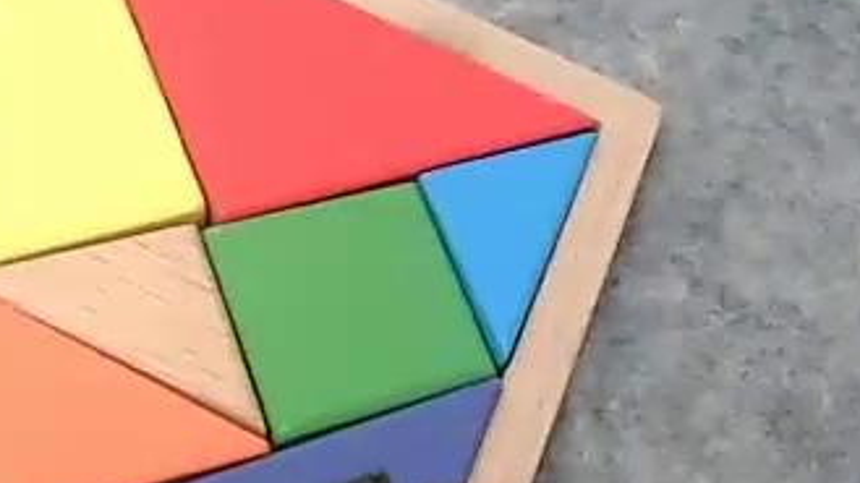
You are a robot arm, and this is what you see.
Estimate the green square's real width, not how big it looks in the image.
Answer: 3.5 cm
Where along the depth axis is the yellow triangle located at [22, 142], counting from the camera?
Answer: 18.4 cm
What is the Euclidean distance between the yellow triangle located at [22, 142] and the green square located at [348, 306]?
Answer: 5.6 cm
